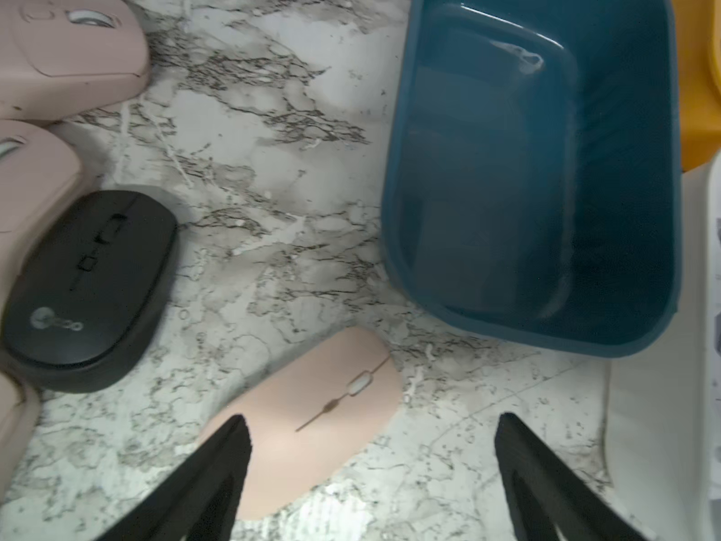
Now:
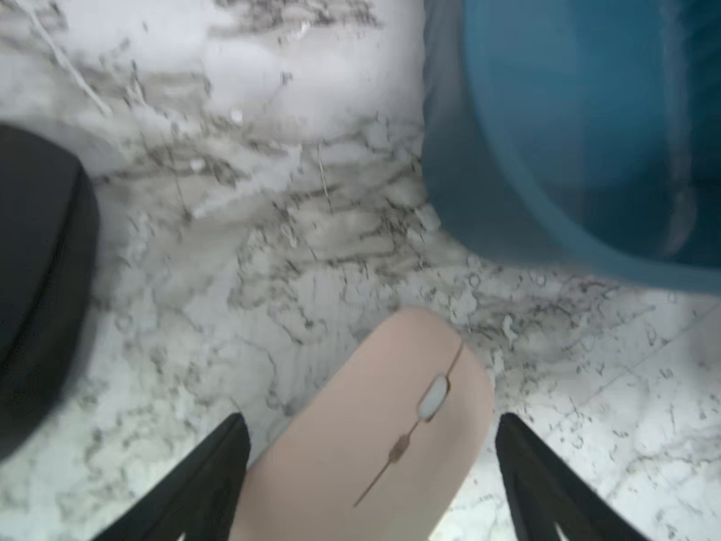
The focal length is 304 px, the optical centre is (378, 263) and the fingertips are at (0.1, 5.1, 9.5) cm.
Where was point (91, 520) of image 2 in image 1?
[149, 432]
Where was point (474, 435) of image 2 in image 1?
[386, 415]
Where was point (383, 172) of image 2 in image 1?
[357, 238]
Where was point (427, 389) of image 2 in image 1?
[355, 377]
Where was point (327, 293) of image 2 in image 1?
[309, 312]
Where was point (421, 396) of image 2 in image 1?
[350, 380]
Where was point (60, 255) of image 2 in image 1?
[160, 274]
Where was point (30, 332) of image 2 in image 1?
[140, 315]
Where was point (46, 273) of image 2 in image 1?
[152, 284]
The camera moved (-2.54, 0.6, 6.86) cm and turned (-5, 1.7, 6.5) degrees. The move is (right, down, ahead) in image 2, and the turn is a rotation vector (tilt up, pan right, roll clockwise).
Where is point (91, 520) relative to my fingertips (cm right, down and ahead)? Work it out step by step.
Match in image 1: (149, 432)
Lens distortion: small
Corrected for the turn = (149, 432) rotated by (5, -1.7, -6.5) degrees = (165, 426)
Parallax in y = 426 - 520 = -94 px
Pixels from centre = 426 - 263 = 163 px
Depth = (focal length × move down - pixels from centre × move ahead) / parallax = (304 × 0.6 - 163 × 6.86) / (-94) = (182.4 - 1118.18) / (-94) = -935.78 / (-94) = 10.0 cm
Right of the camera ≈ -9.4 cm
Down from the camera ≈ 7.9 cm
Offset = (right, down, depth) - fingertips = (-9.4, 7.9, 10.0) - (0.1, 5.1, 9.5) = (-9.5, 2.8, 0.5) cm
Between the fingers? no
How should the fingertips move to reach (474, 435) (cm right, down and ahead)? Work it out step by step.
Match in image 1: (386, 415)
Lens distortion: small
Corrected for the turn = (386, 415) rotated by (5, -1.7, -6.5) degrees = (392, 382)
Parallax in x = 392 - 474 = -82 px
Pixels from centre = 392 - 378 = 14 px
Depth = (focal length × move right - pixels from centre × move ahead) / parallax = (304 × (-2.54) - 14 × 6.86) / (-82) = (-772.16 - 96.04) / (-82) = -868.2 / (-82) = 10.6 cm
Right of the camera ≈ 3.4 cm
Down from the camera ≈ 5.6 cm
Offset = (right, down, depth) - fingertips = (3.4, 5.6, 10.6) - (0.1, 5.1, 9.5) = (3.3, 0.5, 1.1) cm
Between the fingers? maybe
